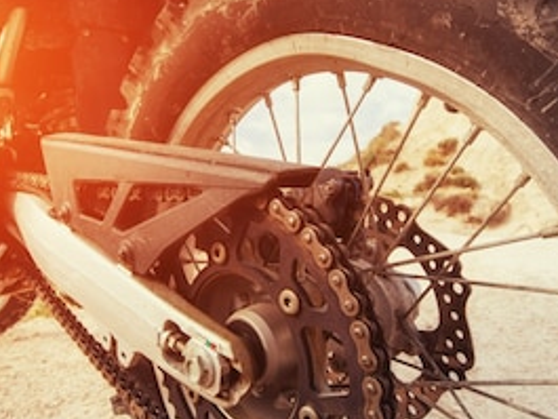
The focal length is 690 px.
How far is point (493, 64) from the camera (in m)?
0.423
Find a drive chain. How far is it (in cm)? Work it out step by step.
Location: (369, 390)
Endpoints: (53, 314), (390, 415)
Span in pixels = √((390 - 53)² + (415 - 314)²) = 352 px
Real span ≈ 24.0 cm
Distance from the camera = focal length · real span / span in pixels = 690 · 24.0 / 352 = 47.0 cm
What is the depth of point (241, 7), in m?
0.551
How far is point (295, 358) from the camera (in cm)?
50.8
